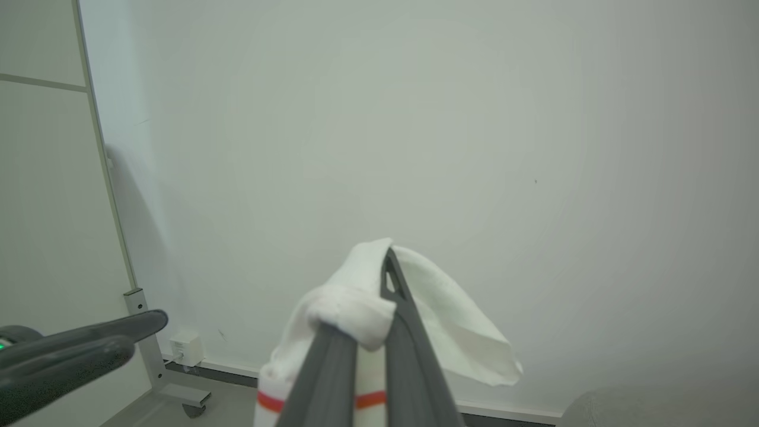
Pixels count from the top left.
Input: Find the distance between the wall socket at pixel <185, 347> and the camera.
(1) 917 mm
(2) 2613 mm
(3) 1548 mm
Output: 1
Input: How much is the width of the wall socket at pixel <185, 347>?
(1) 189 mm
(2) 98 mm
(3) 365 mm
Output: 2
